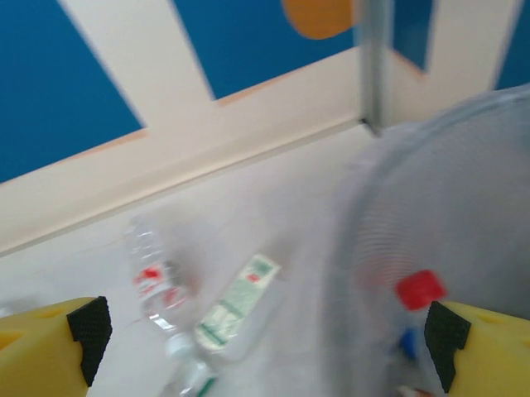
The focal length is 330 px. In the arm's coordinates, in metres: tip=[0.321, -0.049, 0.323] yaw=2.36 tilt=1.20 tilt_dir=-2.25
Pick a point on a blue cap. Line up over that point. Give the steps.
Blue cap: at (407, 341)
Going straight down, the gripper lands: below the image
Error right in the image ≈ 0.075 m
Error up in the image ≈ 0.072 m
Image right, in the arm's axes = (cos(yaw), sin(yaw)) = (cos(2.36), sin(2.36)) = (-0.710, 0.704)
Image up, in the arm's axes = (-sin(yaw), cos(yaw)) = (-0.704, -0.710)
Move = error right * image right + error up * image up = 0.075 * (-0.710, 0.704) + 0.072 * (-0.704, -0.710) = (-0.104, 0.002) m
Target = tip + move = (0.321, -0.049) + (-0.104, 0.002) = (0.217, -0.047) m
Length of the move = sqrt((-0.104)^2 + 0.002^2) = 0.104 m
Already lined up (within 0.02 m)? 0.104 >= 0.02, so no
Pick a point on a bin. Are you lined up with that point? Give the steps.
Bin: at (464, 182)
Going straight down, the gripper lands: below the image
Error right in the image ≈ 0.106 m
Error up in the image ≈ 0.104 m
Image right, in the arm's axes = (cos(yaw), sin(yaw)) = (cos(2.36), sin(2.36)) = (-0.710, 0.704)
Image up, in the arm's axes = (-sin(yaw), cos(yaw)) = (-0.704, -0.710)
Move = error right * image right + error up * image up = 0.106 * (-0.710, 0.704) + 0.104 * (-0.704, -0.710) = (-0.148, 0.001) m
Target = tip + move = (0.321, -0.049) + (-0.148, 0.001) = (0.173, -0.048) m
Length of the move = sqrt((-0.148)^2 + 0.001^2) = 0.148 m
Lined up (within 0.02 m)? 0.148 >= 0.02, so no
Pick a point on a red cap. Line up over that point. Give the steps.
Red cap: at (421, 289)
Going straight down, the gripper lands: below the image
Error right in the image ≈ 0.075 m
Error up in the image ≈ 0.066 m
Image right, in the arm's axes = (cos(yaw), sin(yaw)) = (cos(2.36), sin(2.36)) = (-0.710, 0.704)
Image up, in the arm's axes = (-sin(yaw), cos(yaw)) = (-0.704, -0.710)
Move = error right * image right + error up * image up = 0.075 * (-0.710, 0.704) + 0.066 * (-0.704, -0.710) = (-0.100, 0.006) m
Target = tip + move = (0.321, -0.049) + (-0.100, 0.006) = (0.221, -0.043) m
Length of the move = sqrt((-0.100)^2 + 0.006^2) = 0.100 m
Already lined up (within 0.02 m)? 0.100 >= 0.02, so no
